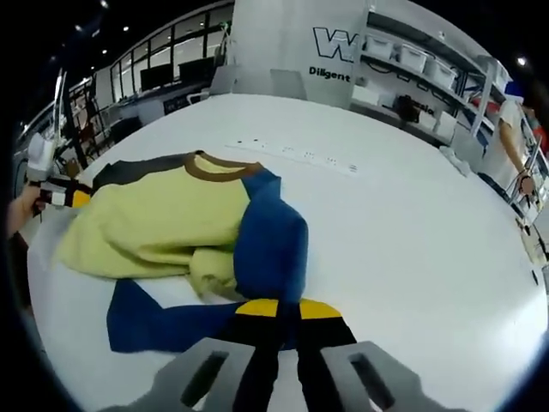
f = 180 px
- the point at (x=230, y=243) camera distance: 0.165 metres
- the point at (x=385, y=234) vs the point at (x=268, y=312) depth delta: 0.123 metres
- the point at (x=322, y=74) camera range: 1.772 metres
- foreground pick, the point at (x=239, y=106) vs the point at (x=227, y=306): The point at (x=227, y=306)
- the point at (x=184, y=293) range from camera: 0.136 metres
